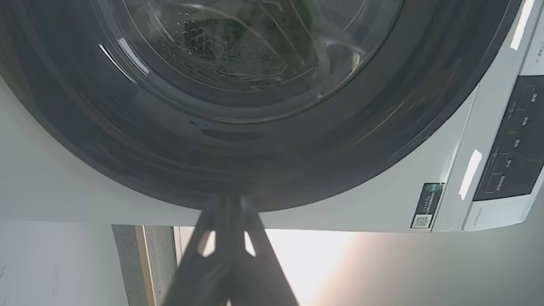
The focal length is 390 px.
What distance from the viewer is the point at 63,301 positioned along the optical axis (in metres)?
0.99

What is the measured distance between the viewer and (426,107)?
0.39 meters

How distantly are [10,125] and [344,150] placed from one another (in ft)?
1.29

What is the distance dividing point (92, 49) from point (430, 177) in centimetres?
38.9

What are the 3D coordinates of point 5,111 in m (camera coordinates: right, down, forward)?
(-0.315, -0.049, 0.434)

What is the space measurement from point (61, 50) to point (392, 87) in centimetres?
32.9

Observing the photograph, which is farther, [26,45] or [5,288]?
[5,288]

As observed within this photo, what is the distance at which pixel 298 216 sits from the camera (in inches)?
18.02

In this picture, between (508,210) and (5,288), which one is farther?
(5,288)

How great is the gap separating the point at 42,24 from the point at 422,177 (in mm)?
427

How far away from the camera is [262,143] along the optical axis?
0.42 metres

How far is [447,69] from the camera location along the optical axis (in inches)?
14.87

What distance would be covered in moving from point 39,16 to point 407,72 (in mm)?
357

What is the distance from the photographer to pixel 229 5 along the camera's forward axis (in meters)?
0.40

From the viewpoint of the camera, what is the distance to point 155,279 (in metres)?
1.60

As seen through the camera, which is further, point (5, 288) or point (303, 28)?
point (5, 288)

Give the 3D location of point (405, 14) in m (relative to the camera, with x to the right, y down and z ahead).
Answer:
(0.124, -0.130, 0.380)

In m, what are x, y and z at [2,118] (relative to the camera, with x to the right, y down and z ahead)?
(-0.321, -0.041, 0.438)

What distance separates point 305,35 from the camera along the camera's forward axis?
1.323 ft

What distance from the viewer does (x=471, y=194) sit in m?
0.46

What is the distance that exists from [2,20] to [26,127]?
0.478 ft
